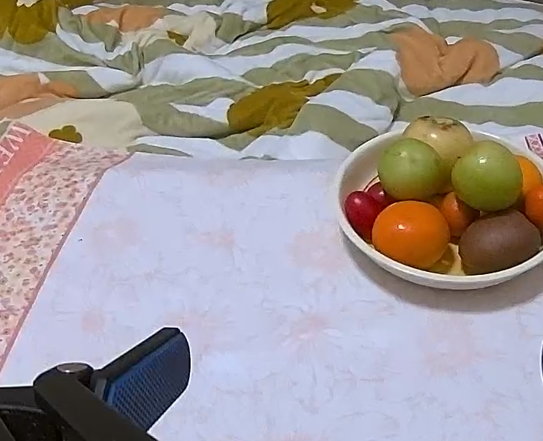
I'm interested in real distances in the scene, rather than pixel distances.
Question: how far apart pixel (31, 92) and pixel (358, 403)
No need to be exact. Reply in plain English.
Answer: Around 98cm, point to point.

Question: Find the distance between pixel (505, 281) and the camera. No need to be exact. Reply in plain English.
Answer: It's about 38cm away.

Question: Please determine whether pixel (80, 165) is closer to the camera than pixel (107, 433). Return a boolean.
Answer: False

Question: Which is closer: pixel (31, 92), pixel (358, 403)? Reply in plain English.
Answer: That would be pixel (358, 403).

Question: Please tell me the depth of pixel (201, 374) as seen from the camera. No need to be exact. Reply in plain English.
Answer: Looks like 39cm.

Question: Range to pixel (116, 267)? No need to be exact. Reply in plain English.
Answer: Approximately 48cm.

Question: what is distance between pixel (80, 165) and pixel (116, 267)
No need to be exact. Reply in plain English.
Answer: Looks like 19cm.

